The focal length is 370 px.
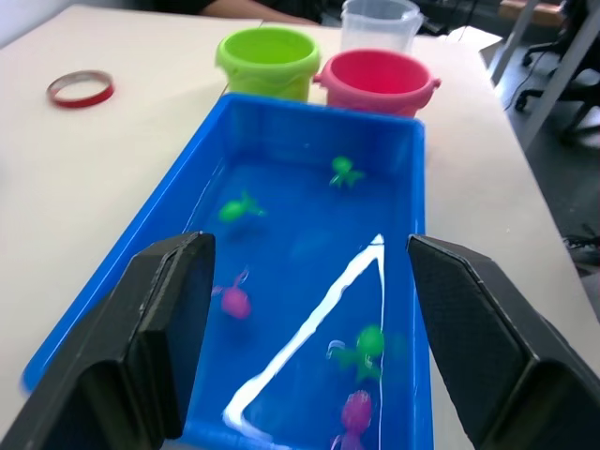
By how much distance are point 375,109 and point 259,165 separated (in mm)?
131

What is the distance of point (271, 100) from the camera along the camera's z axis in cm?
35.7

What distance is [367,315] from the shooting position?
0.873ft

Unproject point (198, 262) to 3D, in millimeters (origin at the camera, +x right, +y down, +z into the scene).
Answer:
(-21, 8, 78)

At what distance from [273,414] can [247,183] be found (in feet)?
0.715

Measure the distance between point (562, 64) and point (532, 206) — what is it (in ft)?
3.044

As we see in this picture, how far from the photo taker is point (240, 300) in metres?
0.264

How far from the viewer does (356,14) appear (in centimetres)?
46.2

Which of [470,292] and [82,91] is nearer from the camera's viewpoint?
[470,292]

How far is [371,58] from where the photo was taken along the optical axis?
433mm

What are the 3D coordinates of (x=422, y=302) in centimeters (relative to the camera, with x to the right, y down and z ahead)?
(3.2, 2.0, 9.4)

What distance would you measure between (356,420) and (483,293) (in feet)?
0.581

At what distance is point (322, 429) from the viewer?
8.36 inches

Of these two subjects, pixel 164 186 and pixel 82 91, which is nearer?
pixel 164 186

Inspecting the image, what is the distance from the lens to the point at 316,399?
226 mm

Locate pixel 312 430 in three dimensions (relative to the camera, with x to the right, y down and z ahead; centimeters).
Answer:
(0.8, 12.1, 21.3)

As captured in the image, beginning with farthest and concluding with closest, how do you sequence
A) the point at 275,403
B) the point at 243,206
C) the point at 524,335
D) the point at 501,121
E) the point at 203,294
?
1. the point at 501,121
2. the point at 243,206
3. the point at 275,403
4. the point at 203,294
5. the point at 524,335

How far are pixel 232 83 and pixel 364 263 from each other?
0.243 m

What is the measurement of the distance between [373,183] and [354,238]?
0.250ft

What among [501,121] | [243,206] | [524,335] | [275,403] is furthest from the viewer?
[501,121]

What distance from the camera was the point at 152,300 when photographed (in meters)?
0.062

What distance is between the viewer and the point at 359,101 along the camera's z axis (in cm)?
36.1

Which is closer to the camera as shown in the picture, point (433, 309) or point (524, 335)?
point (524, 335)
